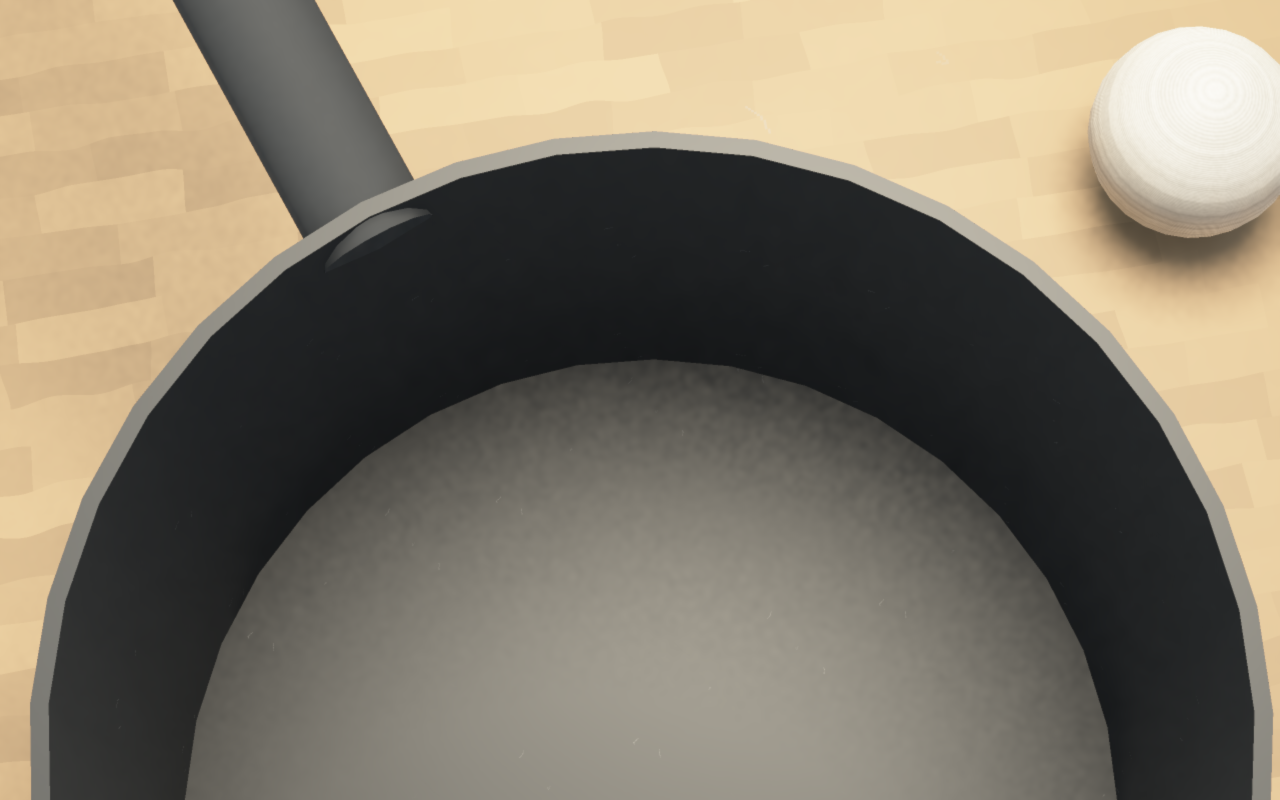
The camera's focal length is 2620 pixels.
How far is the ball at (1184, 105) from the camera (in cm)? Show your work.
Actual size ~ 4.3 cm
Endpoints: (1184, 27), (1184, 236)
Size in the image = 236 - 27 = 209 px
Distance from the camera = focal length * actual size / size in the image = 2620 * 4.3 / 209 = 53.9 cm
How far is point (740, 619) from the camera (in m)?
0.538
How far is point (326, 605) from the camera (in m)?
0.539
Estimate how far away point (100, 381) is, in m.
0.557
